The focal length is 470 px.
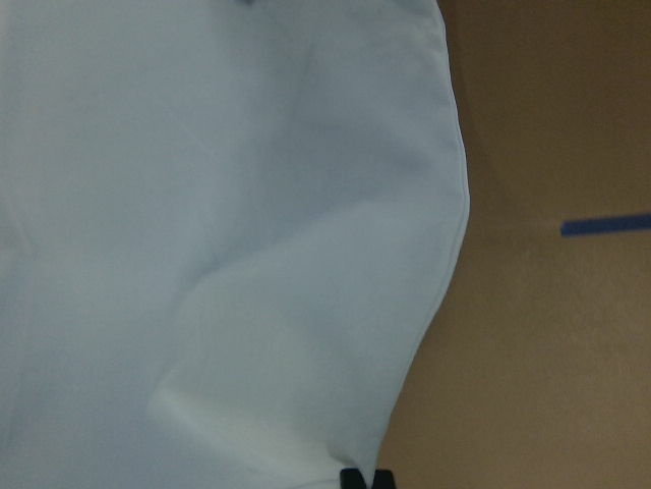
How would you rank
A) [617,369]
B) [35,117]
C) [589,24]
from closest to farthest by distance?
[589,24], [617,369], [35,117]

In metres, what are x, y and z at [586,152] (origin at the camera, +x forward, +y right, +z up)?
(0.273, 0.151, 0.053)

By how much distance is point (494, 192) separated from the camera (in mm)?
292

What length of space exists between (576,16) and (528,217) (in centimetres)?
11.4

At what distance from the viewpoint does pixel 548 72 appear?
268mm

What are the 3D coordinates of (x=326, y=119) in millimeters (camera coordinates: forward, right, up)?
(299, -1, 78)

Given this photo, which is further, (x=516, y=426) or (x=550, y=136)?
(x=516, y=426)

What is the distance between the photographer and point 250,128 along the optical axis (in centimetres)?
31.3

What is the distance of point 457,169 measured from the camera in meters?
0.29

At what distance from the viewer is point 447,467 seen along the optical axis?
0.34 metres

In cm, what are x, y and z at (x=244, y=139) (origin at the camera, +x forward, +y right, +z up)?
(31.5, -5.5, 6.9)

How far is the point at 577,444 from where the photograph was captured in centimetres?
31.4

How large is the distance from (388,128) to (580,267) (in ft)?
0.48

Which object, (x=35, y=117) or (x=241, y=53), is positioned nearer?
(x=241, y=53)

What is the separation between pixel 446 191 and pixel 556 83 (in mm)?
86

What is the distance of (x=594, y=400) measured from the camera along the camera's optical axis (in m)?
0.31

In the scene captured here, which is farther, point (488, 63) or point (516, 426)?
point (516, 426)

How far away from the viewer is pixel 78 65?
338 mm

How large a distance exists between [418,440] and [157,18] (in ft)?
1.12

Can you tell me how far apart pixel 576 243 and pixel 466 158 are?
0.08 metres

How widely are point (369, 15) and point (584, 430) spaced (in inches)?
11.78

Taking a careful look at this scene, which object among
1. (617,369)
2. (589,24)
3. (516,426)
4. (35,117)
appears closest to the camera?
(589,24)

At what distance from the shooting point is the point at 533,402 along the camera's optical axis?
316mm
